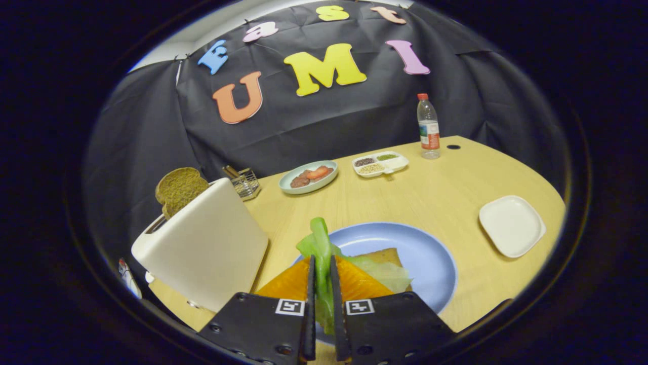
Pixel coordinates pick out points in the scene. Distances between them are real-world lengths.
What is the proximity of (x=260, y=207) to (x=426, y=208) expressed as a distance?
1.454 ft

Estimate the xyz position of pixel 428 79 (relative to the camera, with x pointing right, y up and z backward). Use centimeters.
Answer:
(53.5, 65.5, -55.2)

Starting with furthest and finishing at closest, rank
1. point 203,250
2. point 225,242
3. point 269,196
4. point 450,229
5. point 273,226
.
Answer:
point 269,196 → point 273,226 → point 450,229 → point 225,242 → point 203,250

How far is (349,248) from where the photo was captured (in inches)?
8.64

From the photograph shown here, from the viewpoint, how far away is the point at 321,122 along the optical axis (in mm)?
731

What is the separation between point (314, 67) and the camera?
59.9 cm

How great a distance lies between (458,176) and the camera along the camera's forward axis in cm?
31.5

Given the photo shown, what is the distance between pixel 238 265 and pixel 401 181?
39.9 cm

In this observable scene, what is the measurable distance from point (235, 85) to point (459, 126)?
131.4cm

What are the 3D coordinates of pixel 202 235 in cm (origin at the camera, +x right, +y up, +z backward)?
(-15.0, -6.9, -14.0)

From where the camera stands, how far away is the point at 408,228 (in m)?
0.198

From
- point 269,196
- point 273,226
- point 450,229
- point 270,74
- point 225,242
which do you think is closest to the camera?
point 225,242

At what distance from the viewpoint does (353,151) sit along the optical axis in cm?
79.2

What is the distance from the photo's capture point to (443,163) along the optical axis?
1.294 feet

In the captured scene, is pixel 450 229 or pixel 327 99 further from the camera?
pixel 327 99

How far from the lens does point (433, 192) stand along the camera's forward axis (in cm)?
30.0

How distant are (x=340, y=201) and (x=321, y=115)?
547mm

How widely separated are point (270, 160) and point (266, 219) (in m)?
0.526

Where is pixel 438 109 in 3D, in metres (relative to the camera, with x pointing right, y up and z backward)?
(0.593, 0.470, -0.634)

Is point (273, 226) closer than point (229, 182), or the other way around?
point (229, 182)

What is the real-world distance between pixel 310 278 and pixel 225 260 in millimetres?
143

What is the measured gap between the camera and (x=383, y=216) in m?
0.288

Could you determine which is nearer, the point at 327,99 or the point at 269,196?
the point at 269,196
